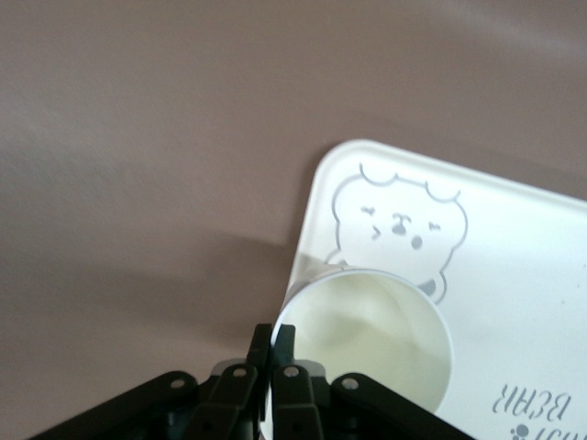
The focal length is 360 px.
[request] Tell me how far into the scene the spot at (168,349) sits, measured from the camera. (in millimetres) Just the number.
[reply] 237
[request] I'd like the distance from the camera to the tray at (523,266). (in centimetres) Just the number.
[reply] 26.9
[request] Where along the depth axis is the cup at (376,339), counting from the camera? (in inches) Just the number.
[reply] 8.3
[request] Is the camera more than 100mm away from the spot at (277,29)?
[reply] Yes
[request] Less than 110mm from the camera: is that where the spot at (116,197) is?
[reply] No
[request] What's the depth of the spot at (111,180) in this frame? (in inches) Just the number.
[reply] 8.9
